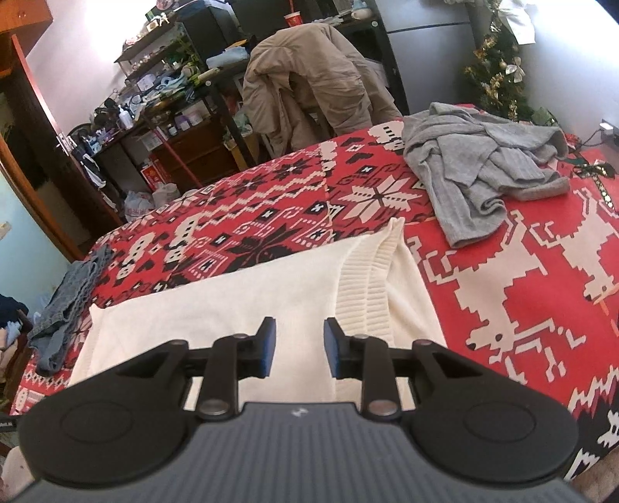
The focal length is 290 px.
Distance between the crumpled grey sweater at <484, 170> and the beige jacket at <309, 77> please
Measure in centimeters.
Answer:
80.6 cm
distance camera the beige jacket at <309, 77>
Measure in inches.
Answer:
33.4 in
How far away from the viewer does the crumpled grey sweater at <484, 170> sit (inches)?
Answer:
9.8 in
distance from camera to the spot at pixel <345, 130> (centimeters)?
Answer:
98.5 cm
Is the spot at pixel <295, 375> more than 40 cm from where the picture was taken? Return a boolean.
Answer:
false
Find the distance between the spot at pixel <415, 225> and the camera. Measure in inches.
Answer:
10.3 in
